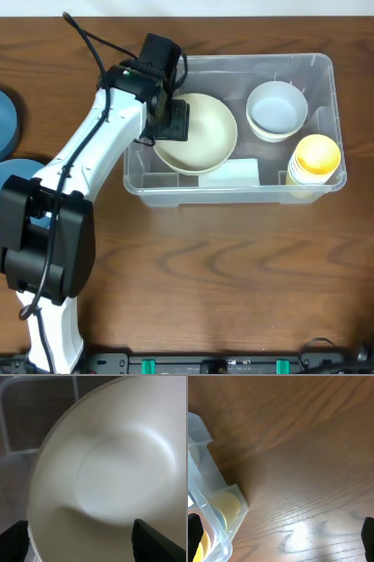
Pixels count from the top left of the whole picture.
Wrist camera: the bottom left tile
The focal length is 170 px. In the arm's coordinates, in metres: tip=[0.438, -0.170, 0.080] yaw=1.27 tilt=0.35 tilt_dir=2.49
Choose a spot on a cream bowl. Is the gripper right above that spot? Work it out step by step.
Cream bowl: pixel (127, 474)
Going straight down, the gripper lands at: (66, 490)
Error right in the picture ≈ 0.061 m
Error up in the picture ≈ 0.019 m
Picture right, in the arm's axes = (cos(yaw), sin(yaw)) = (cos(1.27), sin(1.27)) = (0.296, 0.955)
Picture up, in the arm's axes = (-sin(yaw), cos(yaw)) = (-0.955, 0.296)
Move = error right × picture right + error up × picture up = 0.061 × (0.296, 0.955) + 0.019 × (-0.955, 0.296) = (0.000, 0.064) m
New position = tip + move = (0.438, -0.170) + (0.000, 0.064) = (0.438, -0.106) m
Length of the move = √(0.000² + 0.064²) = 0.064 m
Lined up (within 0.02 m)? 0.064 ≥ 0.02, so no
